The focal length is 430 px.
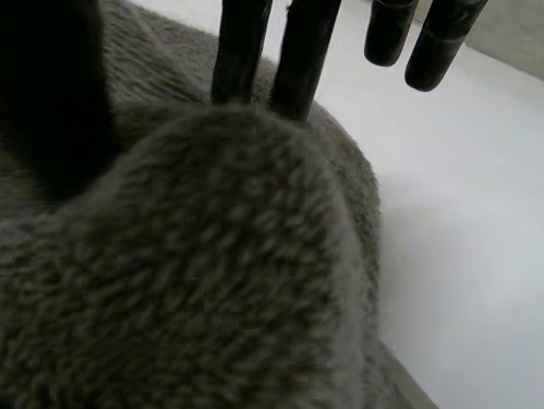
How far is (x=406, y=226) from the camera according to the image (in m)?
0.220

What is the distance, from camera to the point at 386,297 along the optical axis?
0.177 metres

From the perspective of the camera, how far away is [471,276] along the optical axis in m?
0.200

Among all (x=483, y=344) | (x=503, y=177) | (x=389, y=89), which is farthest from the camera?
(x=389, y=89)

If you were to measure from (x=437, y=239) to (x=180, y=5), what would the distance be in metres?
0.445

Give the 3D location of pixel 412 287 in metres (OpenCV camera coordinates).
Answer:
(0.059, 0.035, 0.185)

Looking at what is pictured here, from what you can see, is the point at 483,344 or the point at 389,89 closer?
the point at 483,344

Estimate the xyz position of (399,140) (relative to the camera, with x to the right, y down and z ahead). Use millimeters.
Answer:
(89, -45, 304)

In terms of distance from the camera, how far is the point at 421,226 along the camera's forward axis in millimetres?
223

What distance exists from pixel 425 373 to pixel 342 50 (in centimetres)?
39.1

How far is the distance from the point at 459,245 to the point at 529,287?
3.4 cm

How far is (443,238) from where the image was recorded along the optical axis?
0.716 ft

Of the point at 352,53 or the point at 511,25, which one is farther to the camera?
the point at 511,25

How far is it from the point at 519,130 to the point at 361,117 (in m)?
0.165

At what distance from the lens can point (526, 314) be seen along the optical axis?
0.616 feet

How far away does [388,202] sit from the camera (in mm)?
236

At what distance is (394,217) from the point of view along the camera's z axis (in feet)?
0.739

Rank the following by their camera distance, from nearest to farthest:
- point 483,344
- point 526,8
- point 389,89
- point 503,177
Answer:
point 483,344
point 503,177
point 389,89
point 526,8

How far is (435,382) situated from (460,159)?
18.9 centimetres

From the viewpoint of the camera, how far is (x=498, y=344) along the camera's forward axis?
6.73 inches

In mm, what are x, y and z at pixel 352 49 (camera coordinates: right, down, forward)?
(91, -175, 483)

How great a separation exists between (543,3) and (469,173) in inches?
17.25

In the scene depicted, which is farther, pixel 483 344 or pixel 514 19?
pixel 514 19
